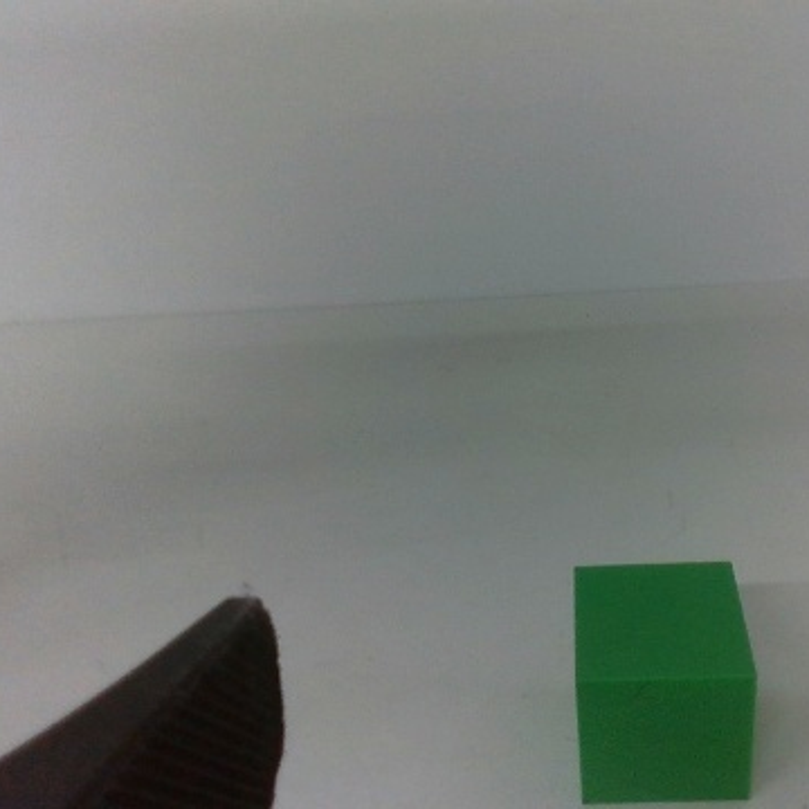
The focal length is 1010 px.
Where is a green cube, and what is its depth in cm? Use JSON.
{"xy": [661, 673], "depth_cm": 28.7}
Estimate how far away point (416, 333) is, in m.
0.61
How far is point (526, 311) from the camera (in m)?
0.63
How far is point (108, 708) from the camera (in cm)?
8.9
